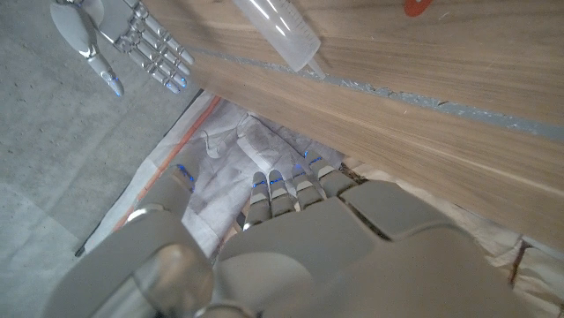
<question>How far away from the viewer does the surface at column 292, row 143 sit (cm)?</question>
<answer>Measured from the camera, the surface at column 292, row 143 is 63.2 cm away.</answer>
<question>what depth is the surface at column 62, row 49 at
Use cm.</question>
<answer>From where the picture was taken, the surface at column 62, row 49 is about 62.3 cm away.</answer>
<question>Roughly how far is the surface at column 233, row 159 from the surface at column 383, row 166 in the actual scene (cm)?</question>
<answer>The 3D distance between the surface at column 233, row 159 and the surface at column 383, row 166 comes to 46.4 cm.</answer>
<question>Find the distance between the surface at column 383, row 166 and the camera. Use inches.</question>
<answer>Along the camera's viewing axis, the surface at column 383, row 166 is 18.2 in out.</answer>
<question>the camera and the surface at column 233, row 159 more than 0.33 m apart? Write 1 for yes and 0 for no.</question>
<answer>1</answer>
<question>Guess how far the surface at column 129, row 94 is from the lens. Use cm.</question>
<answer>From where the picture was taken, the surface at column 129, row 94 is about 79.2 cm away.</answer>
